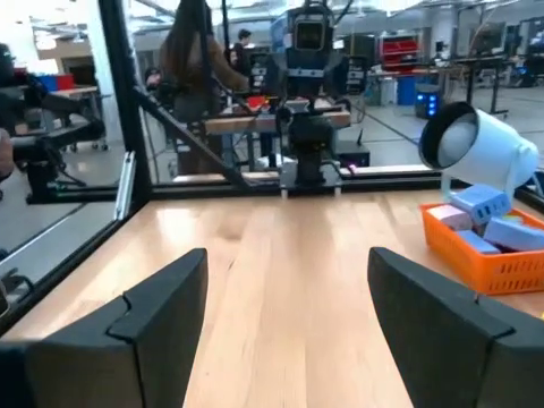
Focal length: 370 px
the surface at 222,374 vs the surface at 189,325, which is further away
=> The surface at 222,374
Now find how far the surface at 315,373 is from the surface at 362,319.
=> About 0.090 metres
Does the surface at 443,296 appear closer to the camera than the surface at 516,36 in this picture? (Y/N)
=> Y
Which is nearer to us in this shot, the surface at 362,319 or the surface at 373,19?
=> The surface at 362,319
